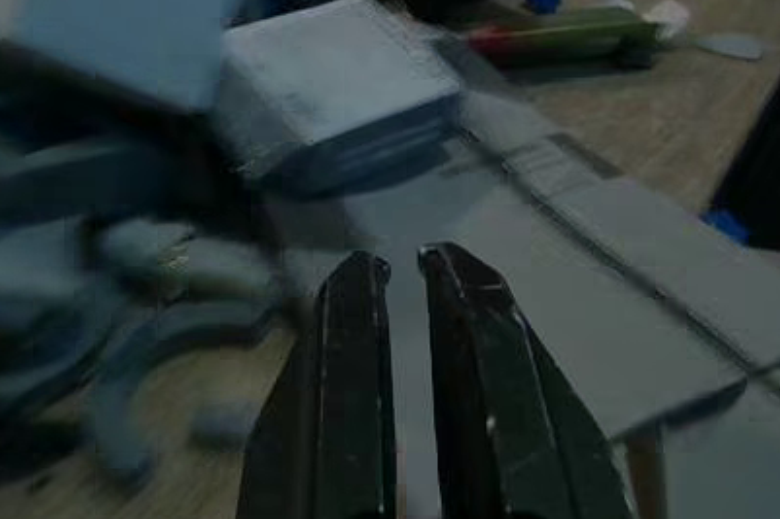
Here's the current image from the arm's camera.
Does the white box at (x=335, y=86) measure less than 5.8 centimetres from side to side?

No.

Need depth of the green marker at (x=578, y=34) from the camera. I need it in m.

0.386

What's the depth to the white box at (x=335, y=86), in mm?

277

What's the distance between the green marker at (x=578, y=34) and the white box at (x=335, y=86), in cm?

16.3

